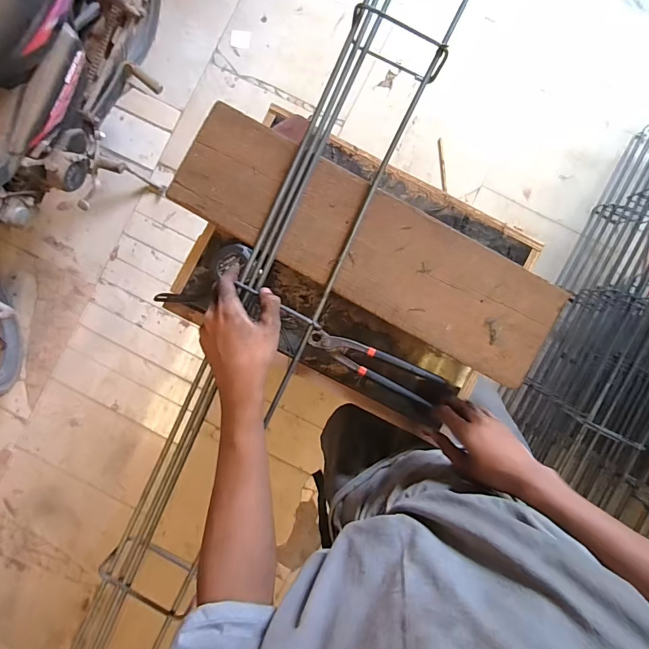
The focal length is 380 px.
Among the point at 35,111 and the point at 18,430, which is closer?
the point at 35,111

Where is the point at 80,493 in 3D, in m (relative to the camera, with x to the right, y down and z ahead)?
(-0.965, 0.665, 1.666)

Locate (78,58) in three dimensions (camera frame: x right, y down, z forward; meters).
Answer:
(-0.732, -0.808, 1.147)

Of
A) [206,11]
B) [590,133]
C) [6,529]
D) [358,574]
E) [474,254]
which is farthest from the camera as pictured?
[6,529]

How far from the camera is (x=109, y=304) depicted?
1.613 meters

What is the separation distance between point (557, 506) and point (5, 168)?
5.192 feet

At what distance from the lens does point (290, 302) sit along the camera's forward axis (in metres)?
0.605

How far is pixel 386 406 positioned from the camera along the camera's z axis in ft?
1.956

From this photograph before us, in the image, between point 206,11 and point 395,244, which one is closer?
point 395,244

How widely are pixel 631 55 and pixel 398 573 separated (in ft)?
6.898

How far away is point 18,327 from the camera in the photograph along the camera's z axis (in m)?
1.680

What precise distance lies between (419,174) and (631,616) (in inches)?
56.84

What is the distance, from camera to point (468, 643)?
0.806ft

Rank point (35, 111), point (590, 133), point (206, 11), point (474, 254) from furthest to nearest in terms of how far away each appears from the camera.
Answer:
point (206, 11) > point (590, 133) > point (35, 111) > point (474, 254)

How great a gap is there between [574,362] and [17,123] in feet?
6.333

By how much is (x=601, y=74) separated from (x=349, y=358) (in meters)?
1.719

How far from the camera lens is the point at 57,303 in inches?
64.81

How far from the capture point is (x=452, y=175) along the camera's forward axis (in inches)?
56.21

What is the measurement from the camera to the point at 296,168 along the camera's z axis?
43.2cm

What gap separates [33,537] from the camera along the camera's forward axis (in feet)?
5.632

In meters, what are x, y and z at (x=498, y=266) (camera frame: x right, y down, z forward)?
(0.209, -0.071, 0.424)

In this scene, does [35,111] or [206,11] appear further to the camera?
[206,11]

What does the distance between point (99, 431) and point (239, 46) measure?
1.694m
